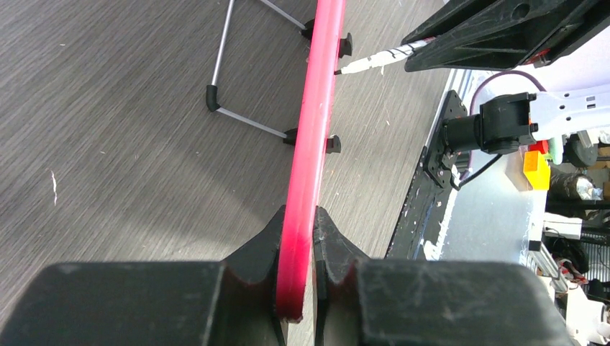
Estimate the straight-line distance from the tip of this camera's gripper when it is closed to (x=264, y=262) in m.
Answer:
0.07

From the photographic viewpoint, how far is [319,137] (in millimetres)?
86

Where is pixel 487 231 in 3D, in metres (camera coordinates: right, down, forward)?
(0.399, 0.122, 0.674)

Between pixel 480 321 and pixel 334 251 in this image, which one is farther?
pixel 334 251

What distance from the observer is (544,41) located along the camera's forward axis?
0.20 metres

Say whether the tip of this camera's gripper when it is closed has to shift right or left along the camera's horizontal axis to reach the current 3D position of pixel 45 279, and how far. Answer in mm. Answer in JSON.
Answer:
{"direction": "left", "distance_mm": 26}

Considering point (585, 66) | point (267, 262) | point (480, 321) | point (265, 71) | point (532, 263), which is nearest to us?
point (480, 321)

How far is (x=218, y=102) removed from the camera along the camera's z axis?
1.041 ft

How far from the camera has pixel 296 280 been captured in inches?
3.17

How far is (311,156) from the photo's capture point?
85mm

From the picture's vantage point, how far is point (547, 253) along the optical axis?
2.671 feet

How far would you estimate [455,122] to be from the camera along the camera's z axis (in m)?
0.56

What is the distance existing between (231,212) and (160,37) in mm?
179

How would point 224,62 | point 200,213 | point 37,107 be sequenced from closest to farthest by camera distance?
1. point 37,107
2. point 200,213
3. point 224,62

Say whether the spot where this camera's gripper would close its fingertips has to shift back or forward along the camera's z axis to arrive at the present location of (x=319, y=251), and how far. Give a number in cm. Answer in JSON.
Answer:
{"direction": "back", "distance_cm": 5.9}

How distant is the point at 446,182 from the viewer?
0.57 meters

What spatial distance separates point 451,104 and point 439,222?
0.23 m

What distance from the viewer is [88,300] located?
32 millimetres

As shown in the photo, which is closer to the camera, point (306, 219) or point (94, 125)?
point (306, 219)

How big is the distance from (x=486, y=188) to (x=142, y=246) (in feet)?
2.27

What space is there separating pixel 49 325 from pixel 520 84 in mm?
977

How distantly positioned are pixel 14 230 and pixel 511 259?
898mm

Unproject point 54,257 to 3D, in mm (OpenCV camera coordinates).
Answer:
(-186, 61, 229)

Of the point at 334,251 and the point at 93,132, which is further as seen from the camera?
the point at 93,132

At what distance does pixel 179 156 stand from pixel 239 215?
8.4cm

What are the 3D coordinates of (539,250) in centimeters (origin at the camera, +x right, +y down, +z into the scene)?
(60.8, 19.4, 79.4)

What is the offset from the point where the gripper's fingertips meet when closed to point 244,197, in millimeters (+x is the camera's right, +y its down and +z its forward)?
(-60, 5, 179)
